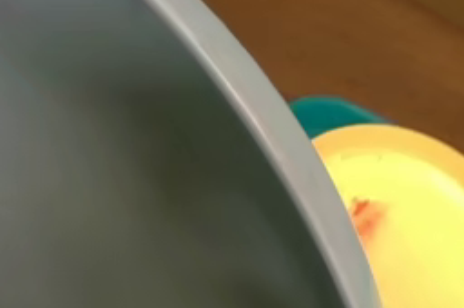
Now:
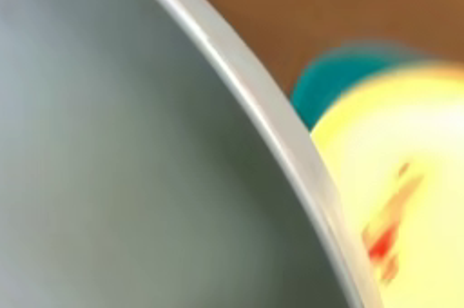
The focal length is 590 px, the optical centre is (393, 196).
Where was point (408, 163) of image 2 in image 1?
[367, 202]
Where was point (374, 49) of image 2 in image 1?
[337, 103]
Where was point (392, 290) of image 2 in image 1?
out of view
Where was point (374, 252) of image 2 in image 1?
hidden
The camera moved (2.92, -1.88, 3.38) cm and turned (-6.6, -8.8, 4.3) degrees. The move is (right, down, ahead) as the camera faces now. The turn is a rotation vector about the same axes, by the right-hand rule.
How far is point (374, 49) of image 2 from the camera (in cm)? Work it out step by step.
Same point in image 1: (337, 103)
Lens distortion: small
Corrected for the turn = (337, 103) rotated by (6.6, 8.8, -4.3) degrees = (418, 33)
Shift in x = 418 - 374 = 44 px
Pixels from centre = 418 - 393 = 25 px
Depth = (focal length · move right - pixels from centre · move ahead) / shift = (590 · 2.92 - 25 · 3.38) / 44 = (1722.8 - 84.5) / 44 = 1638.3 / 44 = 37.2 cm
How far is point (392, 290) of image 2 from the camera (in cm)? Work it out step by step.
Same point in image 1: out of view, so can't triangulate
Depth by eye ≈ 30.0 cm
